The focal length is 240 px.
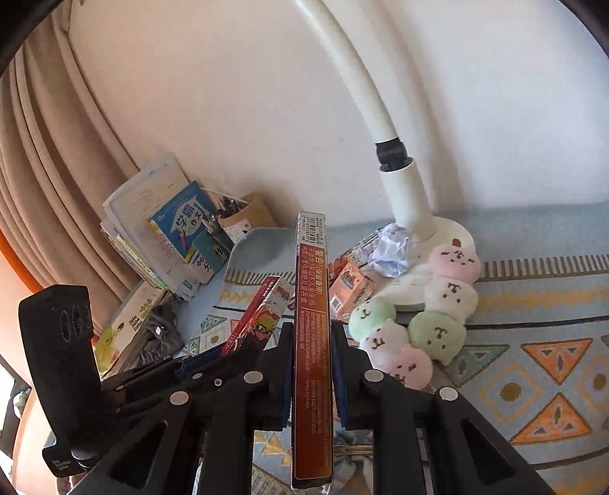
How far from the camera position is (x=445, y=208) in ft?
1.02

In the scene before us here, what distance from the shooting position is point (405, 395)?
6.2 centimetres

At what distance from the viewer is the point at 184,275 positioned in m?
0.52

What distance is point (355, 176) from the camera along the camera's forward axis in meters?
0.35

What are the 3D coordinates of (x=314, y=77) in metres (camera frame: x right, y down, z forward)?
(0.014, -0.233, 0.272)

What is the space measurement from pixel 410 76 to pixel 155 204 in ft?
1.76

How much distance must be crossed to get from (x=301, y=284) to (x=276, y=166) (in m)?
0.33

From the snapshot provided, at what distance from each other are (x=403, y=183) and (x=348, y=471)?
0.28 m

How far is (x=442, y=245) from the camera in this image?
21.2 cm

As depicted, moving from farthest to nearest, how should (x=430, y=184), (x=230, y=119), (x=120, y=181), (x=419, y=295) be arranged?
1. (x=120, y=181)
2. (x=230, y=119)
3. (x=430, y=184)
4. (x=419, y=295)

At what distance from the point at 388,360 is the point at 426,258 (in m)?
0.14

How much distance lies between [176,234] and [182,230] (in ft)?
0.07

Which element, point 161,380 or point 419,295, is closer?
point 161,380

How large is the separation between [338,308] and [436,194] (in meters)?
0.21

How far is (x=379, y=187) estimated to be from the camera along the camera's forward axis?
34.7cm

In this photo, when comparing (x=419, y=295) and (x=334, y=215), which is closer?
(x=419, y=295)

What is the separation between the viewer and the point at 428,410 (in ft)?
0.19

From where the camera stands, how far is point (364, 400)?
0.220ft

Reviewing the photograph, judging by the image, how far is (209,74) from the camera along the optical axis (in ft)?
1.07

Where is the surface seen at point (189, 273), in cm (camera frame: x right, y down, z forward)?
(-27.2, 5.8, 52.7)

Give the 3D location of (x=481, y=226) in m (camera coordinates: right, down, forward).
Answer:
(0.236, -0.033, 0.261)

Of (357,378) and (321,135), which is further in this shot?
(321,135)

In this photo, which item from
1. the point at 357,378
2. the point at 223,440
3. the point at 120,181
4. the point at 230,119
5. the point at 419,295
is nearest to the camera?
the point at 223,440
